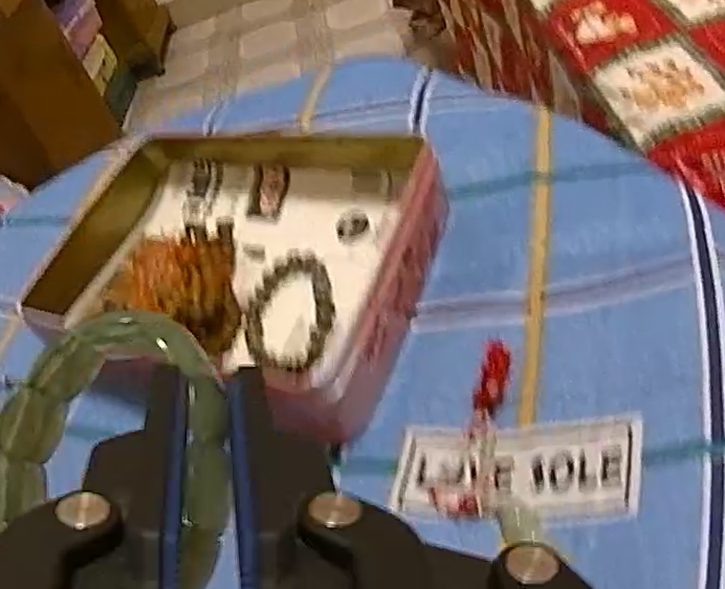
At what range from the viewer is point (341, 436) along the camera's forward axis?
0.882 ft

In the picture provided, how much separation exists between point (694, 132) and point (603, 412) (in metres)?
0.200

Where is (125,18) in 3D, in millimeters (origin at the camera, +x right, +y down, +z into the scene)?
(-716, -866, 1776)

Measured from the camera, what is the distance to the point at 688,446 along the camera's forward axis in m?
0.214

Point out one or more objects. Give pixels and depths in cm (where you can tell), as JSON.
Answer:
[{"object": "green bangle", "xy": [48, 399]}, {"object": "red-corded pendant", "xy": [487, 440], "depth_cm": 25.6}]

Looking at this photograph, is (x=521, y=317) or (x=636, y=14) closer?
(x=521, y=317)

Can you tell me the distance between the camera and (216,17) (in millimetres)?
2131

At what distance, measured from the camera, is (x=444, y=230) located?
0.333m

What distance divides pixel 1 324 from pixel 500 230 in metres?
0.318

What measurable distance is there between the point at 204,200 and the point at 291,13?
5.954 ft

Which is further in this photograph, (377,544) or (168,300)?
(168,300)

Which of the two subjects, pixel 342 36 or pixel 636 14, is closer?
pixel 636 14

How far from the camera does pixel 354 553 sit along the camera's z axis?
3.01 inches

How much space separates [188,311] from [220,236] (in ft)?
0.204

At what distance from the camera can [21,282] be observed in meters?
0.400

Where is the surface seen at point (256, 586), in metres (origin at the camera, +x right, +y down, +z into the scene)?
(-0.011, 0.037, 0.074)

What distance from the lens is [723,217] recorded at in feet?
0.884

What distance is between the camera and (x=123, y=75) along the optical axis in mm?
1851
